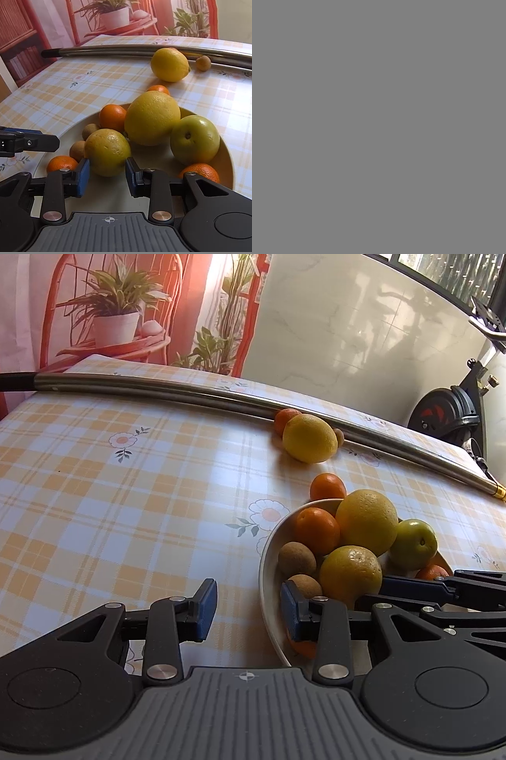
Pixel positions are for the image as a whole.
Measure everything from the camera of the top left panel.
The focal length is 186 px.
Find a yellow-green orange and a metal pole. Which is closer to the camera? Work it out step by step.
Yellow-green orange: pixel (107, 152), depth ≈ 14.2 cm
Metal pole: pixel (239, 60), depth ≈ 24.6 cm
Depths: 14.2 < 24.6
Closer: yellow-green orange
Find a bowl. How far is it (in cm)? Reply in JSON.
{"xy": [226, 162], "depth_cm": 13.2}
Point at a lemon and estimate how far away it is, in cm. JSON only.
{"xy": [169, 64], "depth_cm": 25.9}
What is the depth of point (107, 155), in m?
0.14
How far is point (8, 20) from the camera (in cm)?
58.4
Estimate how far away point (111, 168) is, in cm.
14.3
